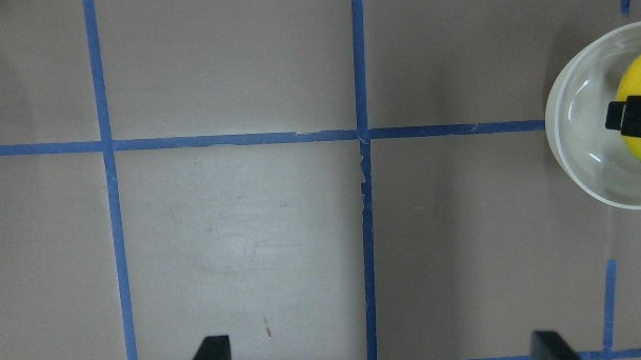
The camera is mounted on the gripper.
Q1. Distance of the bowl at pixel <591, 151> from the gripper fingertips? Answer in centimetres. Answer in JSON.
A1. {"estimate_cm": 37.3}

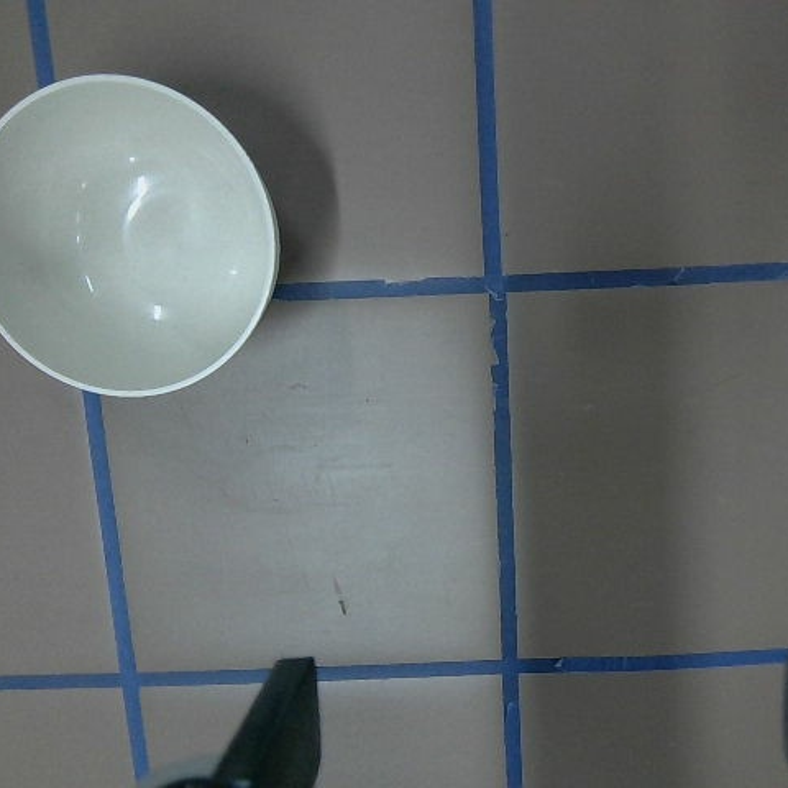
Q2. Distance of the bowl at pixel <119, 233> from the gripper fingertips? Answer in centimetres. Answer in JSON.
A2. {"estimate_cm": 38.0}

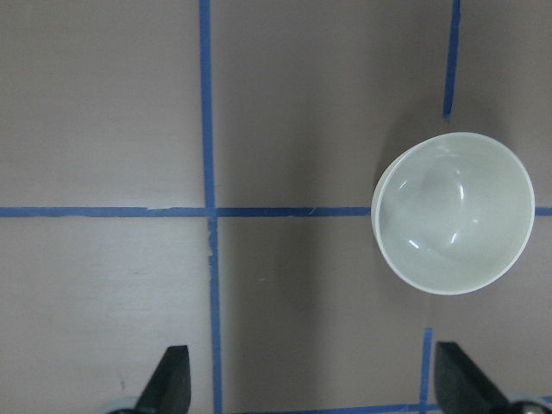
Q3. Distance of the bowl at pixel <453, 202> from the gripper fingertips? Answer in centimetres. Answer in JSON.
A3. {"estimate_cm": 31.3}

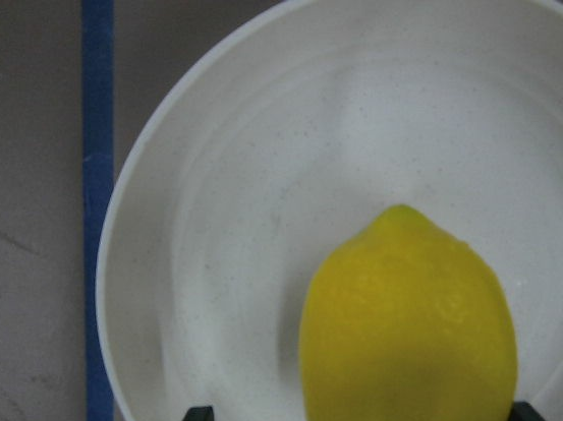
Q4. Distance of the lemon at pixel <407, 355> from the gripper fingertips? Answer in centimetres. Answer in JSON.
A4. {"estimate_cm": 5.2}

